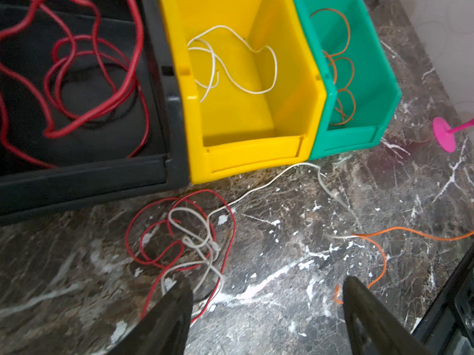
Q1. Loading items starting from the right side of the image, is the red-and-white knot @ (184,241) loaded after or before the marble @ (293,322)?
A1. after

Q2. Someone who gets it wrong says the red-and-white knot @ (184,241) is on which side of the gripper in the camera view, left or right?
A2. right

